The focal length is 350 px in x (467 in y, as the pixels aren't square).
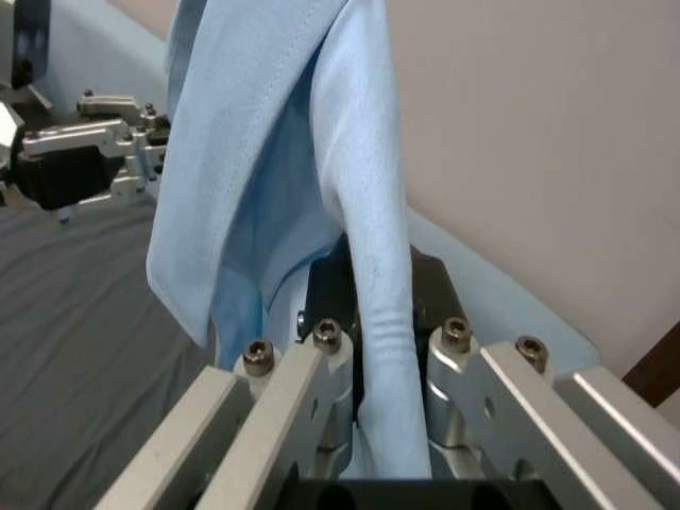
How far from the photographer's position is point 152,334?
2.456 feet

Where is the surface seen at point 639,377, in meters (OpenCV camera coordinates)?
(0.476, 0.142, 0.536)

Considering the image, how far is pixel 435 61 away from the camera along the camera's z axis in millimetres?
631

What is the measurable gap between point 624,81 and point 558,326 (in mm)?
325

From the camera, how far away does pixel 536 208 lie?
25.39 inches

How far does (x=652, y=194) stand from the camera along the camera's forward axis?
0.548m

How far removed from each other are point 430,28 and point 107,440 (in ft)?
2.629

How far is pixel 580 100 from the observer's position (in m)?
0.549

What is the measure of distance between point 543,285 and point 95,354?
92.2 cm

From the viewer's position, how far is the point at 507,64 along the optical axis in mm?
578

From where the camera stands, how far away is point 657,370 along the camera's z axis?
509 millimetres

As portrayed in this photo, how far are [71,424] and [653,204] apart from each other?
103.6 cm

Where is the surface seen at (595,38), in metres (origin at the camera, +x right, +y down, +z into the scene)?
(0.390, -0.247, 0.512)

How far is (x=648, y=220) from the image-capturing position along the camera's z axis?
0.565m

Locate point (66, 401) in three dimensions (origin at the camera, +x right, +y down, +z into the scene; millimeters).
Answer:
(-503, 200, 635)

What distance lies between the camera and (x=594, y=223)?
0.607 m

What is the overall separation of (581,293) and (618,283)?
59 mm

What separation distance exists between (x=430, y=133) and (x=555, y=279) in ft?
1.077
